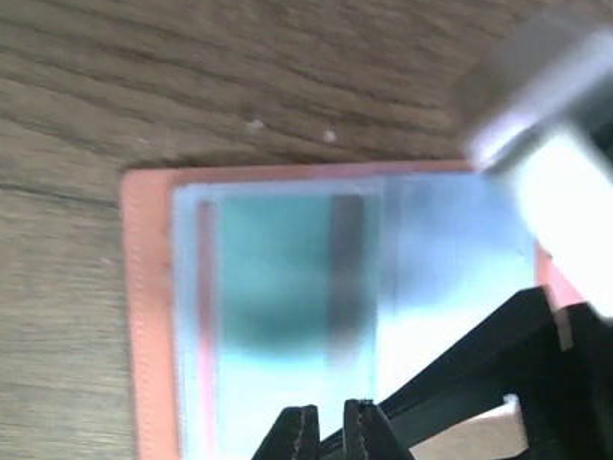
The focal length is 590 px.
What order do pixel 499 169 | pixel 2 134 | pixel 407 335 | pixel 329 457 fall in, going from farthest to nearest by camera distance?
pixel 407 335 → pixel 2 134 → pixel 329 457 → pixel 499 169

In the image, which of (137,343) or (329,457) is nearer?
(329,457)

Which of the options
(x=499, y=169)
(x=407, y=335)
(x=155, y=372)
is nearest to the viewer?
(x=499, y=169)

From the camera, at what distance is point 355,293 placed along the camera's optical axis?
0.663ft

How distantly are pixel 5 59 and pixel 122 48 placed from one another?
0.032m

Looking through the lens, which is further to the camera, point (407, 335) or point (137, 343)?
point (407, 335)

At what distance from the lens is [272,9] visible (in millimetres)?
186

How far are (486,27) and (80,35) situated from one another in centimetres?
13.7

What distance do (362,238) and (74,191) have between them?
0.303 ft

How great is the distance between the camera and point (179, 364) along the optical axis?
18.9cm

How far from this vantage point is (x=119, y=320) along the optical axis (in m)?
0.188

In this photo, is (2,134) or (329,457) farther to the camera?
(2,134)

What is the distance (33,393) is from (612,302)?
0.551 ft

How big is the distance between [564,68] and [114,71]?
5.46 inches

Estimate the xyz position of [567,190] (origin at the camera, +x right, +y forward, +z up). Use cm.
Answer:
(3.5, 7.7, 0.5)

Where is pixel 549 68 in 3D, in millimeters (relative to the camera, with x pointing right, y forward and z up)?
(31, 74, 21)

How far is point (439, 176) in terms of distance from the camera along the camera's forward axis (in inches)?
8.20

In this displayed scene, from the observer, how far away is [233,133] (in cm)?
18.9

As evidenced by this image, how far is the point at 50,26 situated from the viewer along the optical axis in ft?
0.552

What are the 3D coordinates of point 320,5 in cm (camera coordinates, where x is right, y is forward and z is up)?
(0.5, 19.0, 7.3)

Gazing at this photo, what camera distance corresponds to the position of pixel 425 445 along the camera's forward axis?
0.233 metres

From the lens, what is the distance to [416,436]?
14.8 centimetres
